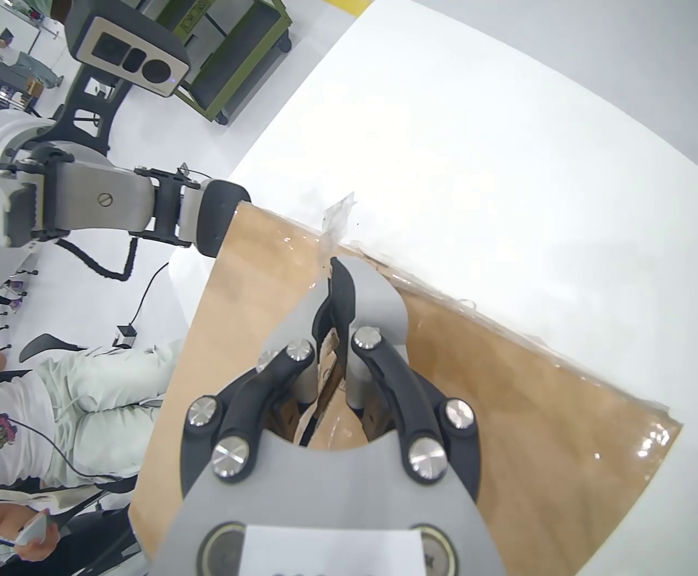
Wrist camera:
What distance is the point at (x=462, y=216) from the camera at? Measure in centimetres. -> approximately 26.9 centimetres
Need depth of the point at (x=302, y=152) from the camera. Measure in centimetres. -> approximately 38.0 centimetres
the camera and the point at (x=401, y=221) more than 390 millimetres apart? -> no
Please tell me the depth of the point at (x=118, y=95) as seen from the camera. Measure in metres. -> approximately 0.181 metres
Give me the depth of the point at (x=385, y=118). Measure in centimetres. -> approximately 32.2 centimetres
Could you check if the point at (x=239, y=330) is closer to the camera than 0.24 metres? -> yes
